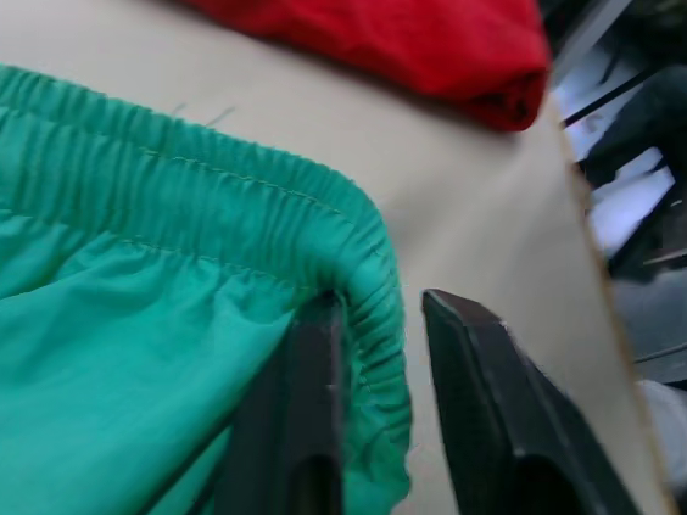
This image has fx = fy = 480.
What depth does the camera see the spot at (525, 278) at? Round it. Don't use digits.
seven inches
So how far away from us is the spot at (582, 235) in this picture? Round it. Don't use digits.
eight inches
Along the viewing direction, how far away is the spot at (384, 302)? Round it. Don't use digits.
four inches
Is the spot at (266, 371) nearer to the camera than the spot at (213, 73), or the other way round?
the spot at (266, 371)
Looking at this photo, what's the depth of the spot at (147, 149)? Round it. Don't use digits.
four inches
